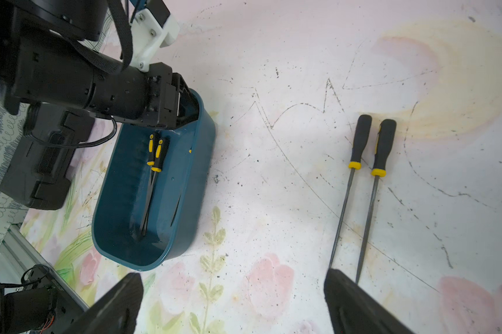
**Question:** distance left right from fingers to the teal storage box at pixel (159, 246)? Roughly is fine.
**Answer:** Best guess: 0.12 meters to the left.

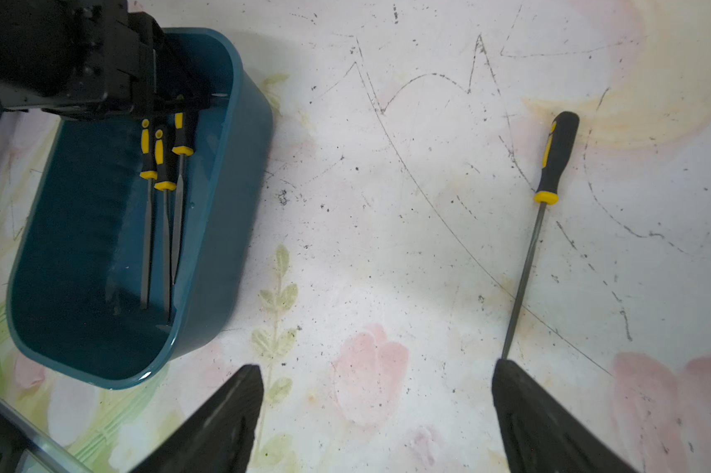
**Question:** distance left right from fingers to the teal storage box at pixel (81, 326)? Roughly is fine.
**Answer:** Best guess: 0.25 meters to the left.

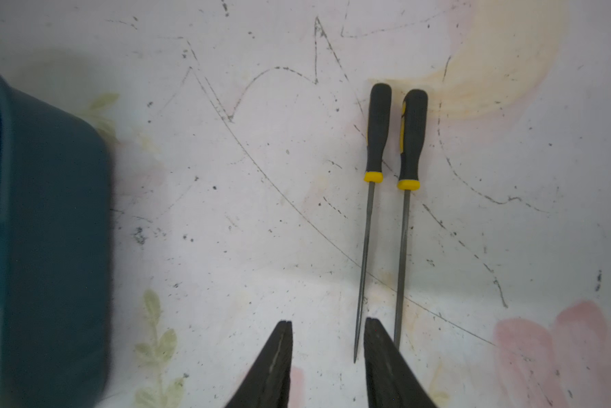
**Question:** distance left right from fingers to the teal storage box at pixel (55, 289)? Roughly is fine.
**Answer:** Best guess: 0.16 meters to the left.

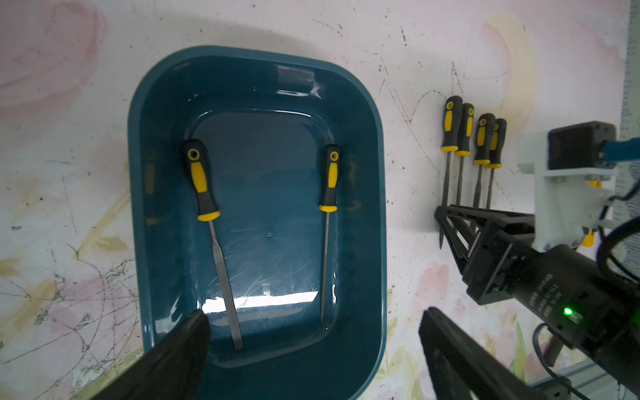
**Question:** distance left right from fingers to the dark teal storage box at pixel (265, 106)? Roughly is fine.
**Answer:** Best guess: 0.04 meters to the left.

